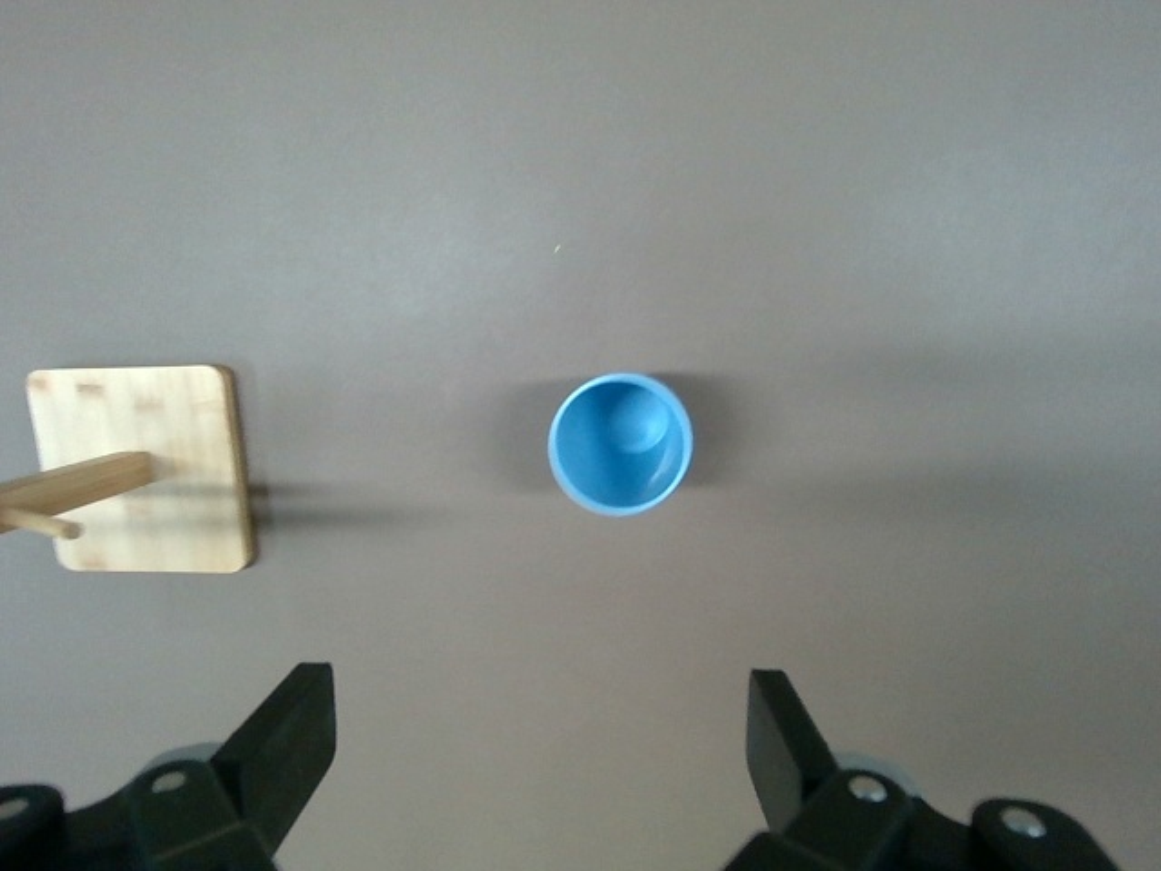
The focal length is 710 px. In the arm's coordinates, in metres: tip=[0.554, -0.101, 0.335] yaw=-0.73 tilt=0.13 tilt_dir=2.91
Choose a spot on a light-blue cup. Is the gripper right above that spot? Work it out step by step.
Light-blue cup: at (623, 430)
Spot straight below the gripper: (622, 470)
Offset right in the image ≈ -0.001 m
Offset up in the image ≈ 0.021 m
Image right, in the arm's axes = (cos(yaw), sin(yaw)) = (cos(-0.73), sin(-0.73)) = (0.745, -0.667)
Image up, in the arm's axes = (-sin(yaw), cos(yaw)) = (0.667, 0.745)
Move = offset right · image right + offset up · image up = -0.001 · (0.745, -0.667) + 0.021 · (0.667, 0.745) = (0.013, 0.016) m
New position = tip + move = (0.554, -0.101) + (0.013, 0.016) = (0.567, -0.085) m
Distance to move = √(0.013² + 0.016²) = 0.021 m
Lined up (within 0.02 m)? 0.021 ≥ 0.02, so no
